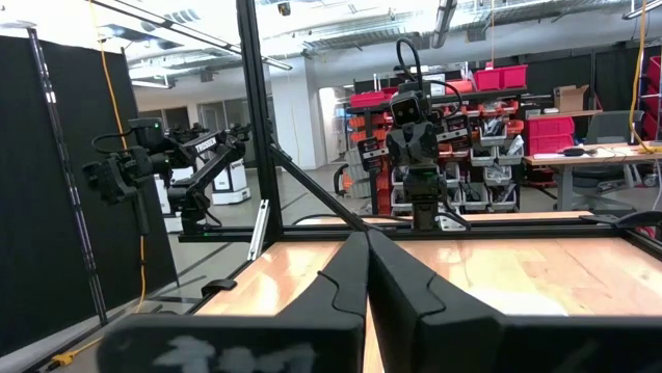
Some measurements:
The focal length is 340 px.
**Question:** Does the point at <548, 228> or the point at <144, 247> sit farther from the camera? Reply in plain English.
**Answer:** That would be the point at <144, 247>.

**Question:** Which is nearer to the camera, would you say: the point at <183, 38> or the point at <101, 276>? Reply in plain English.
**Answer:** It looks like the point at <101, 276> is nearer.

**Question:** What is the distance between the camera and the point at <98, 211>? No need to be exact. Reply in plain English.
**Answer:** It's roughly 2.1 metres from the lens.

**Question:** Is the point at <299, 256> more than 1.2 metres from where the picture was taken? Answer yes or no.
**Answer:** No.

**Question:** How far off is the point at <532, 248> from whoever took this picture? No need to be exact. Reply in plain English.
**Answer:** Estimated at 0.6 metres.

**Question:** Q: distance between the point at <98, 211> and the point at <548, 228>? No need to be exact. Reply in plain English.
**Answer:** Straight line: 2.4 metres.

